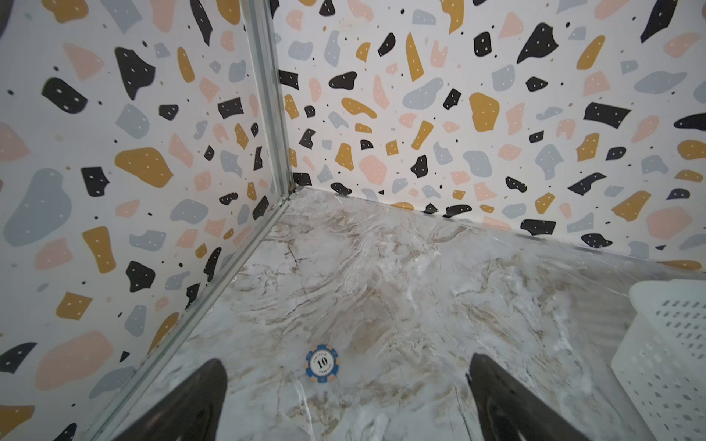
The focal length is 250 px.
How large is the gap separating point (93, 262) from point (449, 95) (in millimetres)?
503

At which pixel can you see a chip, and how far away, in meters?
[322,363], 0.291 meters

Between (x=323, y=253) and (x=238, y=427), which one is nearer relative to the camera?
(x=238, y=427)

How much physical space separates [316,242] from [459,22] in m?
0.36

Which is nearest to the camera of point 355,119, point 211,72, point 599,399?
point 599,399

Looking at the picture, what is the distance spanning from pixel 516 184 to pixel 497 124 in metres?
0.11

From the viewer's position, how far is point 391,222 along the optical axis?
474 millimetres

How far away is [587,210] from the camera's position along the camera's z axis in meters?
0.43

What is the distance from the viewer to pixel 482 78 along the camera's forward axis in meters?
0.37

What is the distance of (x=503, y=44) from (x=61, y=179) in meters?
0.52

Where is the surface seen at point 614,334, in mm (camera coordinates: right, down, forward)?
(355, 125, 330)

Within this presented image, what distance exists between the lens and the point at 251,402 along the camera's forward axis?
10.38 inches

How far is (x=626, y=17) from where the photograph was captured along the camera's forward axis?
0.29 metres

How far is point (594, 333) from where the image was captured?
330 millimetres

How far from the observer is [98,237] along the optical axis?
259mm

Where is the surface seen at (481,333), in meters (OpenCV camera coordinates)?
(0.174, 0.123, 0.326)

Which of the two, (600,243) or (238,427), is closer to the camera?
(238,427)

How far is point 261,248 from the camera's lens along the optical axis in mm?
418
